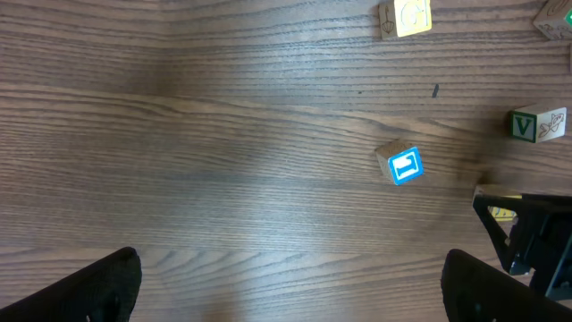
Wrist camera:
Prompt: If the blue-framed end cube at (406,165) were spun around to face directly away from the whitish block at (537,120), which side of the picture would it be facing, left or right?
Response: left

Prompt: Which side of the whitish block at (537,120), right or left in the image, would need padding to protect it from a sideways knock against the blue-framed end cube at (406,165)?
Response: left

